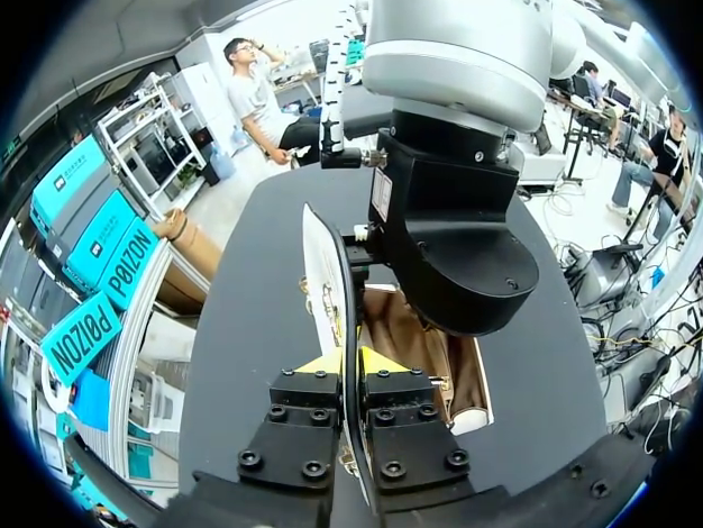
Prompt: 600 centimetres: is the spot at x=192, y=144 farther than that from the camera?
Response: no

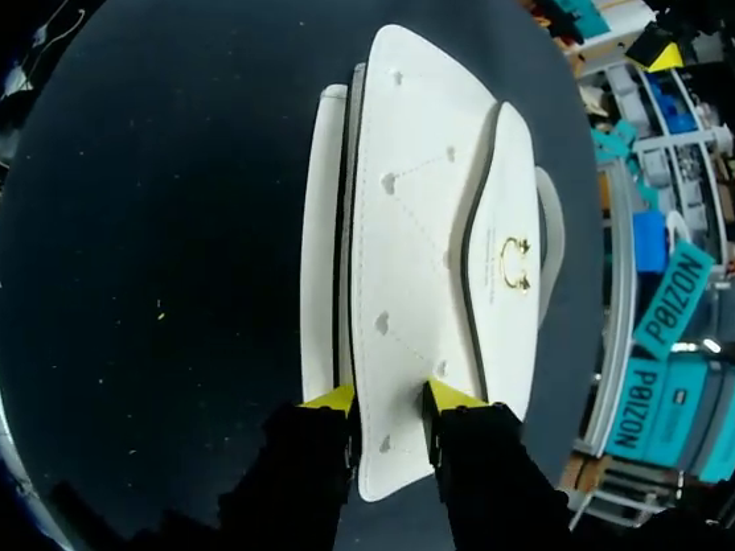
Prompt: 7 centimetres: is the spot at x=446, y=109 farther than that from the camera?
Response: yes

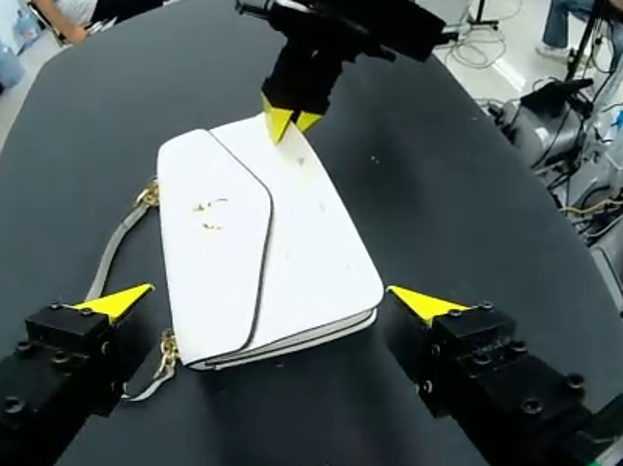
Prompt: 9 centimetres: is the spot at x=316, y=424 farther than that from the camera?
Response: yes

